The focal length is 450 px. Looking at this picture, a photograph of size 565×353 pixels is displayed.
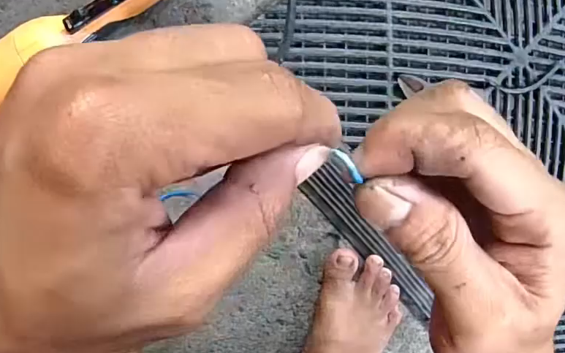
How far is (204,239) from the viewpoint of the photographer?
0.334ft

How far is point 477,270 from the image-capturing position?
0.12 meters

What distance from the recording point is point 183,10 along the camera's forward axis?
412mm

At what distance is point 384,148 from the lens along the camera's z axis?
12.0cm

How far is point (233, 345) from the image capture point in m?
0.48

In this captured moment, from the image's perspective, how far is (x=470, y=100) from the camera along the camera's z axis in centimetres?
12.7

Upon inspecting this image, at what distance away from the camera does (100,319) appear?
85 millimetres

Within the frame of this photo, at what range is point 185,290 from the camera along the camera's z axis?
0.10 metres

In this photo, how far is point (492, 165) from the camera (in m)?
0.11
